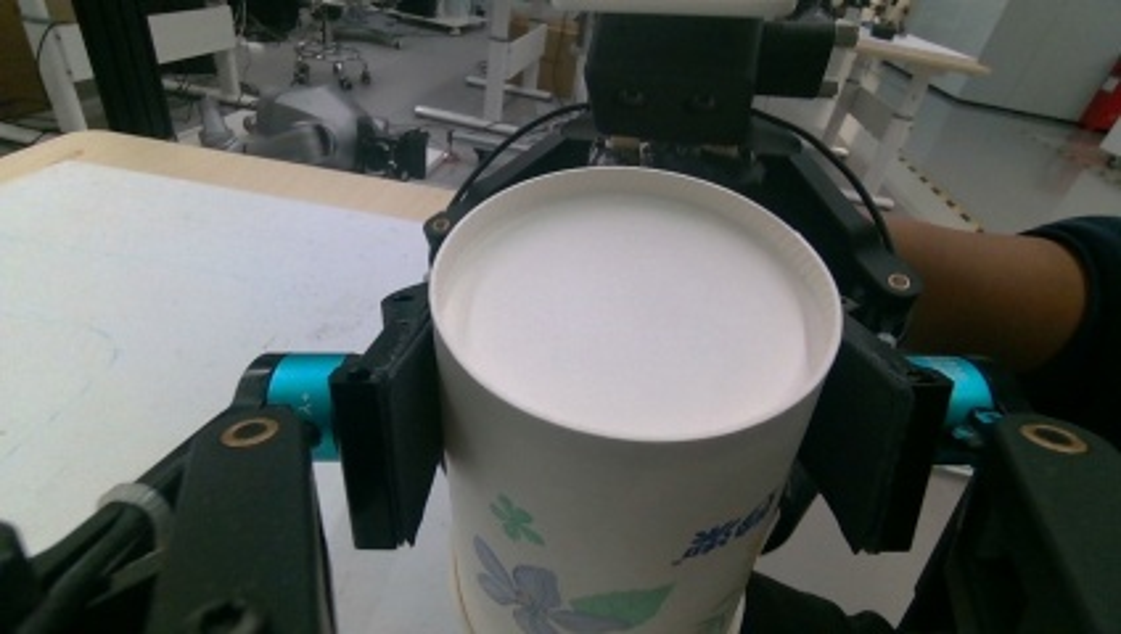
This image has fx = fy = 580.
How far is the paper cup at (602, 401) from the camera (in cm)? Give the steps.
Actual span ≈ 5.0 cm
Opposite edges: (445, 401), (812, 401)
Span in the image = 812 - 445 = 367 px
Depth = focal length × actual span / span in the image = 580 × 5.0 / 367 = 7.9 cm
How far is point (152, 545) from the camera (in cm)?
6.1
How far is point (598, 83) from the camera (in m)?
0.140
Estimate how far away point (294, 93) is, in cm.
181.8
